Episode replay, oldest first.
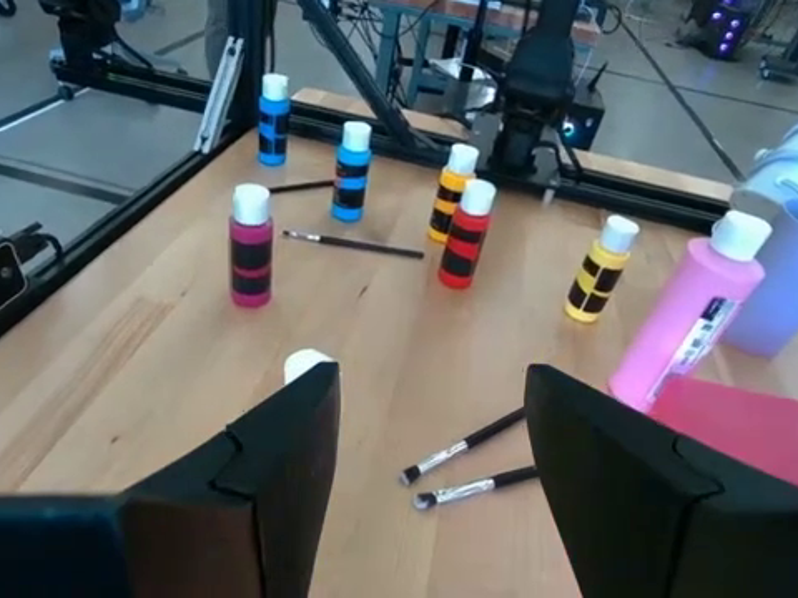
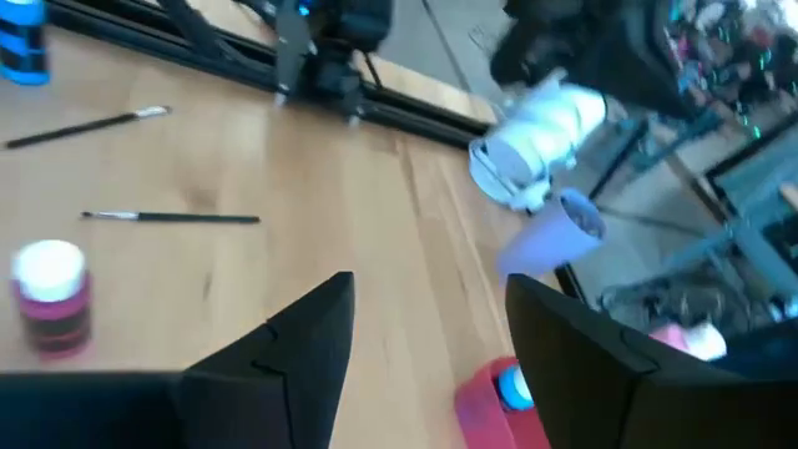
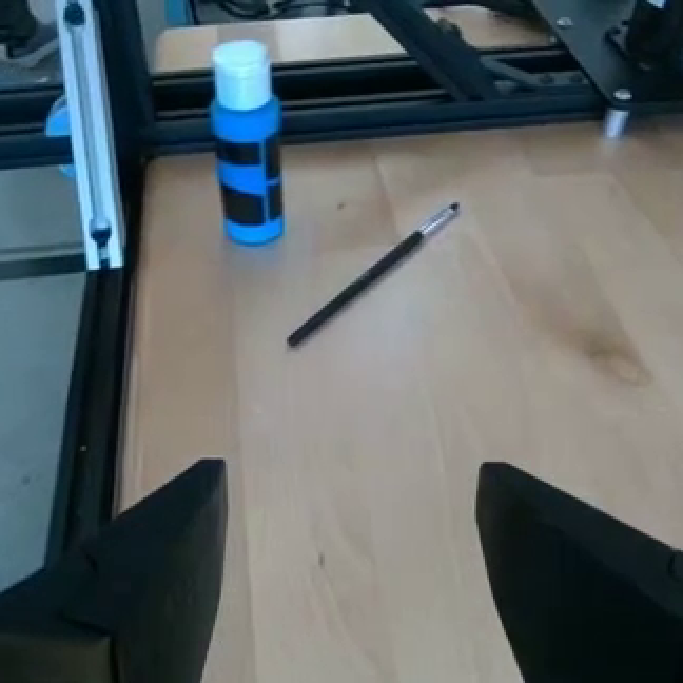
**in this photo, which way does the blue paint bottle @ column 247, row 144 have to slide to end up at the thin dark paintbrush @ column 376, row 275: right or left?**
right

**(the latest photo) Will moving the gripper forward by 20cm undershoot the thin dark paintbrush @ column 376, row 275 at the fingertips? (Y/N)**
Y

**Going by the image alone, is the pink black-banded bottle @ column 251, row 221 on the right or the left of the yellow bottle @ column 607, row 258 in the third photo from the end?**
left

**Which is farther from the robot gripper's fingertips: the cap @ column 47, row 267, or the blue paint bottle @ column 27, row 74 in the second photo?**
blue paint bottle

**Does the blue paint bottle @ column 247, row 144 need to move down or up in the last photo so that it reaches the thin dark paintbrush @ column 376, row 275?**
down

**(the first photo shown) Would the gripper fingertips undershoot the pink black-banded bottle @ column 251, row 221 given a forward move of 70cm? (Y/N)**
N

